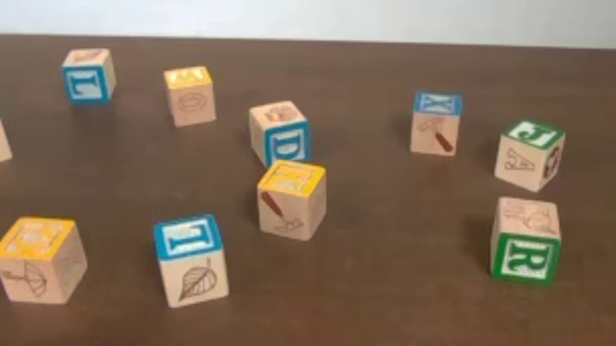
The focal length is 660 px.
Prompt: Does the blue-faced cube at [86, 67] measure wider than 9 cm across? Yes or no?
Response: no

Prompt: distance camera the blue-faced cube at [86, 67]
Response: The camera is separated from the blue-faced cube at [86, 67] by 0.49 m.

